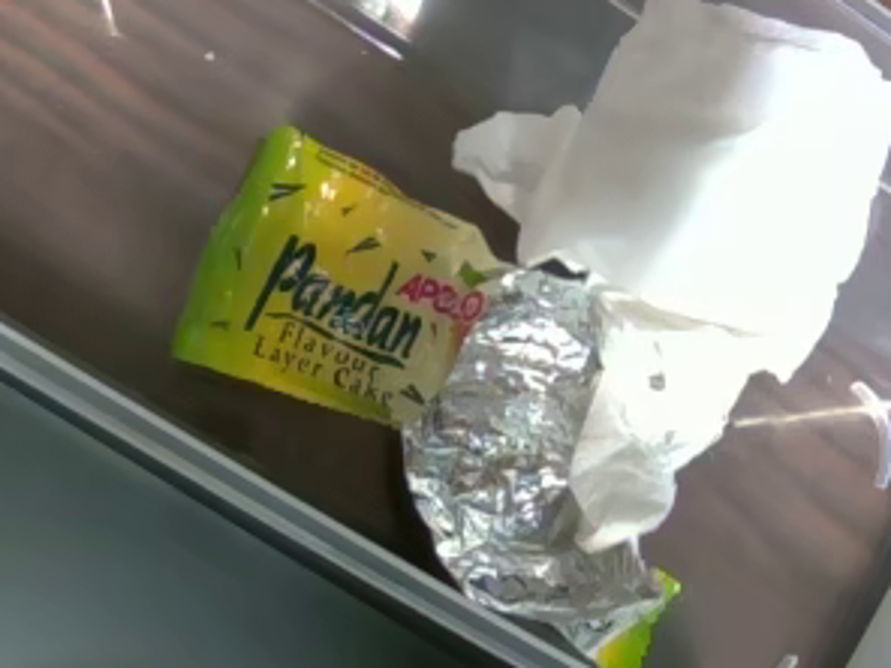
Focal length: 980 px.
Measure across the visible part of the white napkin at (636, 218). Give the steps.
Physical size ≈ 9.4 cm
Edges: (523, 114), (799, 366)
Apparent size = sqrt((799 - 523)^2 + (366 - 114)^2) = 374 px
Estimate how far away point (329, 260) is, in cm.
22.1
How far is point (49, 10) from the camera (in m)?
0.245
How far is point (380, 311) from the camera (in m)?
0.229
